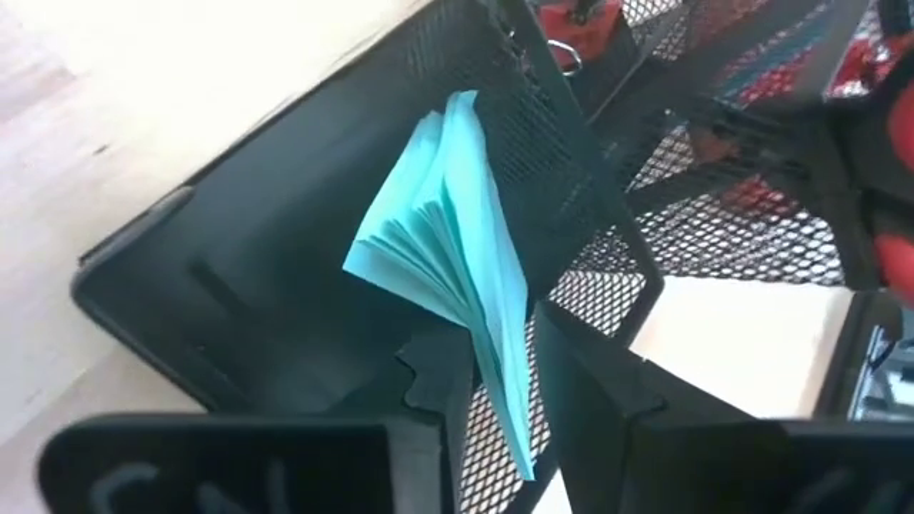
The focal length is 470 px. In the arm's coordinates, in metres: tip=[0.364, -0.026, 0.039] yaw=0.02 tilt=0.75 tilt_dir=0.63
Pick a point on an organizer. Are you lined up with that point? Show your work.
Organizer: at (293, 341)
Where the gripper would land if it went straight down: (404, 320)
Gap right in the image: about -0.034 m
Gap up in the image: about -0.004 m
Image right, in the arm's axes = (cos(yaw), sin(yaw)) = (cos(0.02), sin(0.02)) = (1.000, 0.020)
Image up, in the arm's axes = (-sin(yaw), cos(yaw)) = (-0.020, 1.000)
Move = gap right * image right + gap up * image up = -0.034 * (1.000, 0.020) + (-0.004) * (-0.020, 1.000) = (-0.034, -0.005) m
Target = tip + move = (0.364, -0.026) + (-0.034, -0.005) = (0.330, -0.031) m
Length of the move = sqrt((-0.034)^2 + (-0.005)^2) = 0.034 m
Lined up (within 0.02 m)? 0.034 >= 0.02, so no
